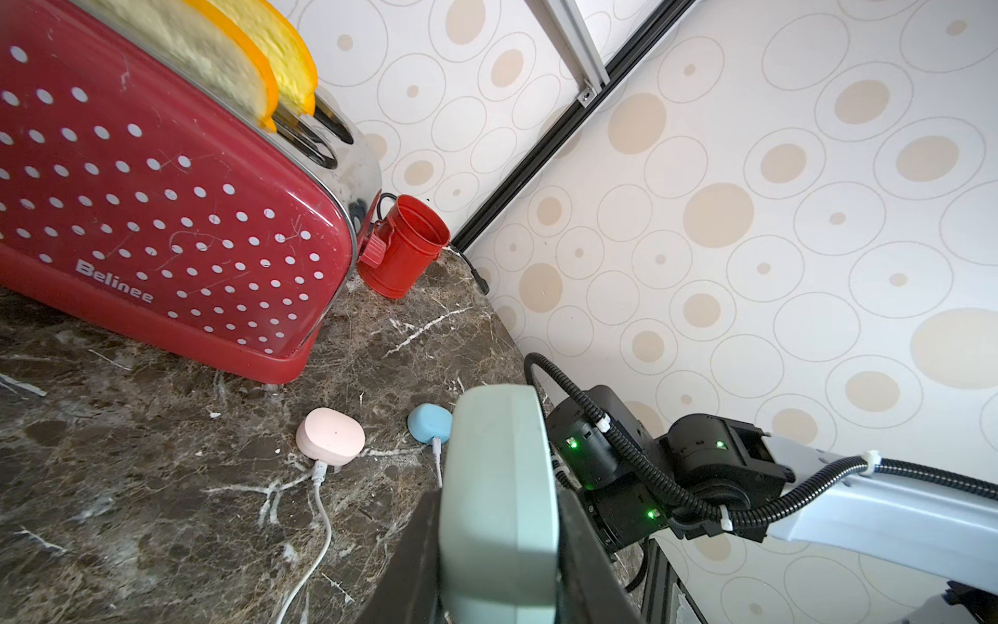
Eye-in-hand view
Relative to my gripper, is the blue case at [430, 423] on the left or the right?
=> left
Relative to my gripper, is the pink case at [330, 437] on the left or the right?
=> left
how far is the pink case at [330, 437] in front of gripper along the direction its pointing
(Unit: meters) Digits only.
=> 0.175
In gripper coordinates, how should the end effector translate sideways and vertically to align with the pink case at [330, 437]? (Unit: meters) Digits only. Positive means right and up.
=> -0.150, -0.153
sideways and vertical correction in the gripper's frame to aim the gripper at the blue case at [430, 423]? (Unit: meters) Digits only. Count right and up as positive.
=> -0.076, -0.210
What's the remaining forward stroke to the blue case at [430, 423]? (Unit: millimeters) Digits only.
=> 253
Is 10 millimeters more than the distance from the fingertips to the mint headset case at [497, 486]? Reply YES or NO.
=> NO
